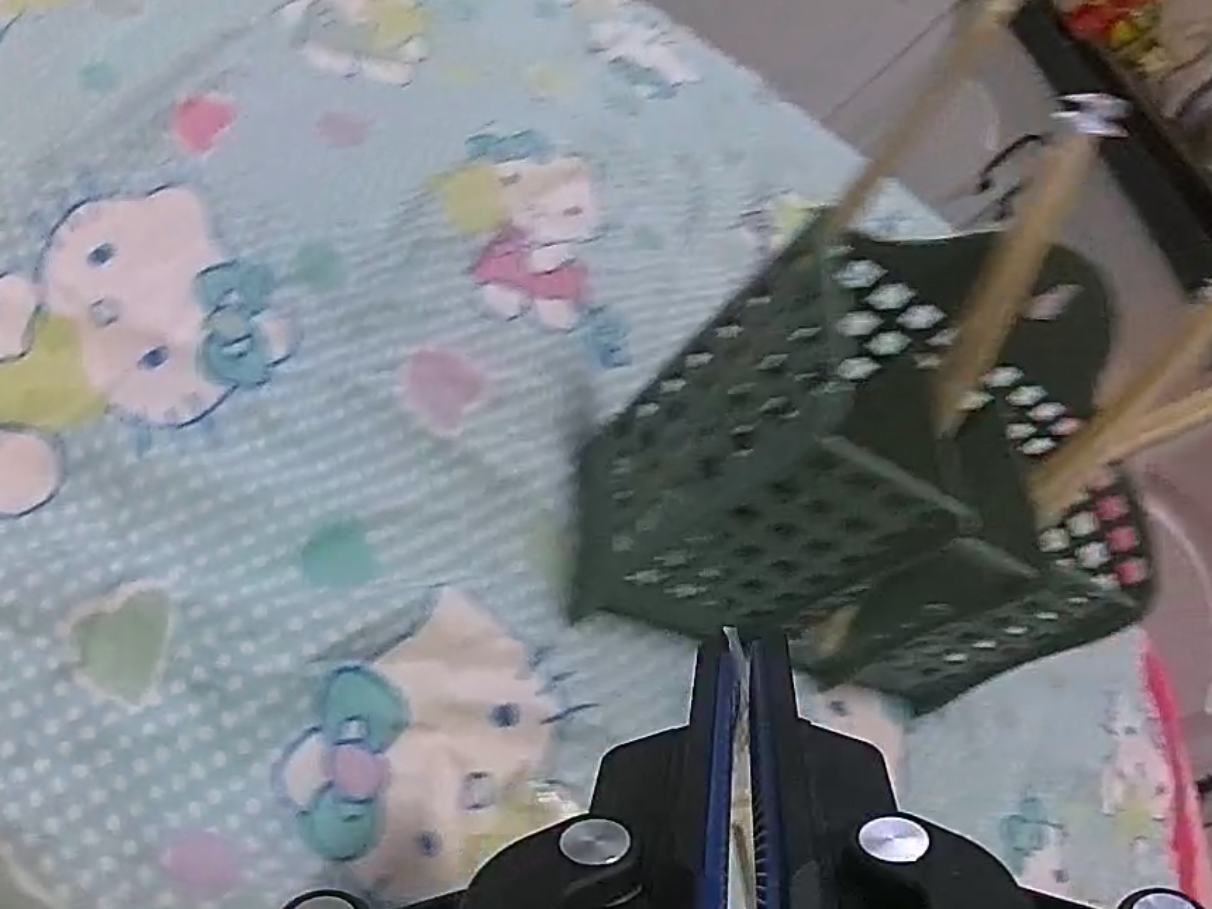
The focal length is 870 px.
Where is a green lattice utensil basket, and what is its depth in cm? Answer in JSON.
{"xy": [779, 470], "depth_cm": 21.1}
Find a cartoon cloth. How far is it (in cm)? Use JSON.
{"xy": [97, 420], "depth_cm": 18.1}
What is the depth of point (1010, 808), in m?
0.361
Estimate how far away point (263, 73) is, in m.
0.277
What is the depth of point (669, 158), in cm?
44.7
